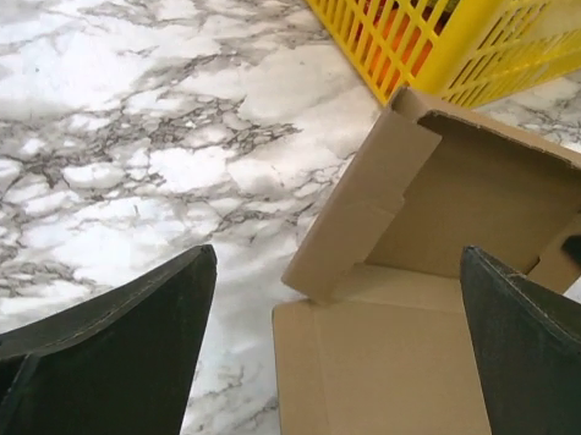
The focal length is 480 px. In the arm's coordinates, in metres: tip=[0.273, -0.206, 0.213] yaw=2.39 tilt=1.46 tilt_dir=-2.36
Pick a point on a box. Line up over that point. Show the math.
Box: at (379, 392)
Spot straight below the gripper: (257, 386)
Error right in the picture ≈ 0.074 m
Error up in the picture ≈ -0.005 m
Picture right, in the arm's axes = (cos(yaw), sin(yaw)) = (cos(2.39), sin(2.39)) = (-0.731, 0.683)
Picture up, in the arm's axes = (-sin(yaw), cos(yaw)) = (-0.683, -0.731)
Move = error right × picture right + error up × picture up = 0.074 × (-0.731, 0.683) + (-0.005) × (-0.683, -0.731) = (-0.051, 0.054) m
Goal = tip + move = (0.273, -0.206) + (-0.051, 0.054) = (0.222, -0.152) m
Length of the move = √((-0.051)² + 0.054²) = 0.074 m
Lined up already (within 0.02 m)? 0.074 ≥ 0.02, so no
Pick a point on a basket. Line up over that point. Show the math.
Basket: at (471, 1)
Spot straight below the gripper: (257, 386)
Error right in the picture ≈ 0.095 m
Error up in the picture ≈ 0.209 m
Picture right, in the arm's axes = (cos(yaw), sin(yaw)) = (cos(2.39), sin(2.39)) = (-0.731, 0.683)
Picture up, in the arm's axes = (-sin(yaw), cos(yaw)) = (-0.683, -0.731)
Move = error right × picture right + error up × picture up = 0.095 × (-0.731, 0.683) + 0.209 × (-0.683, -0.731) = (-0.212, -0.088) m
Goal = tip + move = (0.273, -0.206) + (-0.212, -0.088) = (0.061, -0.294) m
Length of the move = √((-0.212)² + (-0.088)²) = 0.230 m
Lined up already (within 0.02 m)? 0.230 ≥ 0.02, so no
